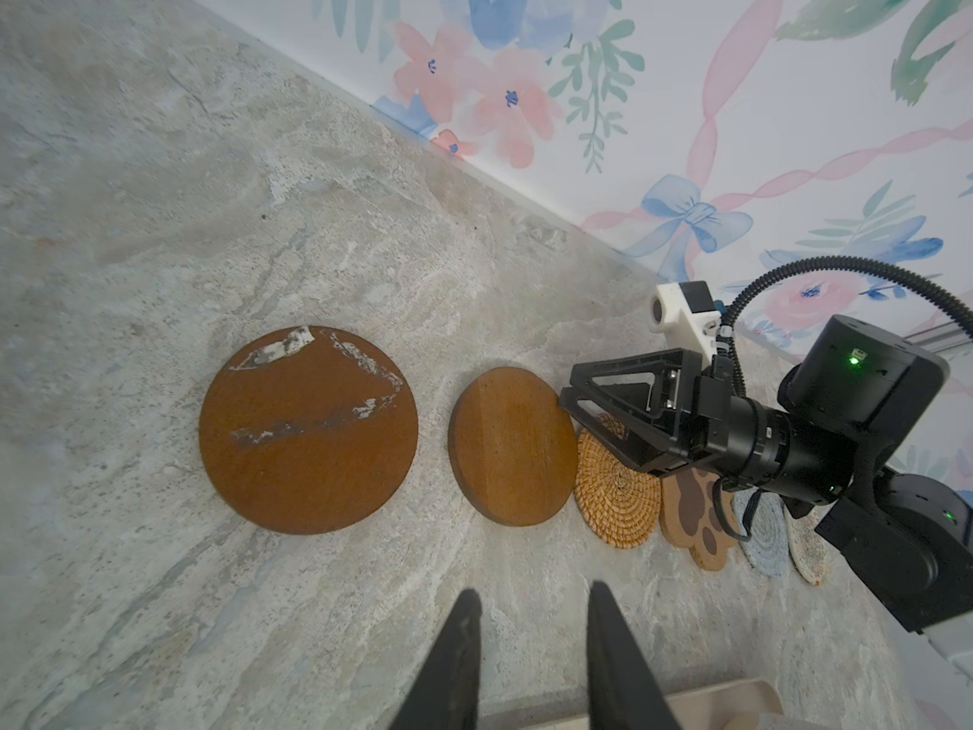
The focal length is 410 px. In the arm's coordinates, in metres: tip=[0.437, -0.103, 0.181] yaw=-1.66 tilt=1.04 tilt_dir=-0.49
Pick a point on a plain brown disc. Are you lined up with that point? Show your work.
Plain brown disc: pixel (308, 412)
Going straight down, the gripper lands at: (349, 598)
Error right in the picture ~ -0.041 m
Error up in the picture ~ 0.087 m
Picture right, in the arm's axes = (cos(yaw), sin(yaw)) = (cos(-1.66), sin(-1.66)) = (-0.089, -0.996)
Picture up, in the arm's axes = (-sin(yaw), cos(yaw)) = (0.996, -0.089)
Move = error right * picture right + error up * picture up = -0.041 * (-0.089, -0.996) + 0.087 * (0.996, -0.089) = (0.090, 0.033) m
Goal = tip + move = (0.437, -0.103) + (0.090, 0.033) = (0.527, -0.070) m
Distance to move = sqrt(0.090**2 + 0.033**2) = 0.096 m
Lined up (within 0.02 m)? 0.096 >= 0.02, so no
